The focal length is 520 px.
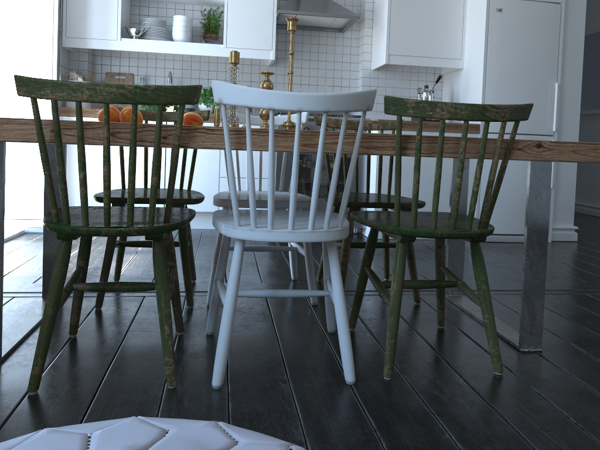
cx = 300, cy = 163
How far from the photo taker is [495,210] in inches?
152

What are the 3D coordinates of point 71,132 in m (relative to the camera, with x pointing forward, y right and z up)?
(1.38, -0.61, 0.08)

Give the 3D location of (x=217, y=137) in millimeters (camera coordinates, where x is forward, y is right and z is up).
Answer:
(1434, -230, 71)

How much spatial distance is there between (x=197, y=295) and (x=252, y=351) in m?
0.66

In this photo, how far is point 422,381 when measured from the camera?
1.51 m

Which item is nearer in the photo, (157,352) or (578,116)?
(157,352)

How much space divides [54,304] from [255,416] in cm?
61

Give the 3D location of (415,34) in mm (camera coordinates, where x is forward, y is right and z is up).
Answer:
(4048, 903, 1014)

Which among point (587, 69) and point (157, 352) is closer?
point (157, 352)

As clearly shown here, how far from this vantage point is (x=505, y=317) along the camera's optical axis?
2.12 metres

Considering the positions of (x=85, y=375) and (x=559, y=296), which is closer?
(x=85, y=375)

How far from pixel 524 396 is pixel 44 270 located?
5.90 feet

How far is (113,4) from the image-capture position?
12.6 feet

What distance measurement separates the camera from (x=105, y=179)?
1327 millimetres

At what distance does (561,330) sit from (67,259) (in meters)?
1.78

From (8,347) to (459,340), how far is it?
1497mm

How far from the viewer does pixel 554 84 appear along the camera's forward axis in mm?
3890

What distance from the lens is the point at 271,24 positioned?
4.03 meters

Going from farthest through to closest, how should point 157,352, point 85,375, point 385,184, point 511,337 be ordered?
point 385,184
point 511,337
point 157,352
point 85,375

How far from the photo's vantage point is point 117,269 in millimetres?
2399

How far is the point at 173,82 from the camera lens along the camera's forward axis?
170 inches

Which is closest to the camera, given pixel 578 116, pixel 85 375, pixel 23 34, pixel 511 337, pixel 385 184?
pixel 85 375

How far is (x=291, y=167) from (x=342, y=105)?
2.46m
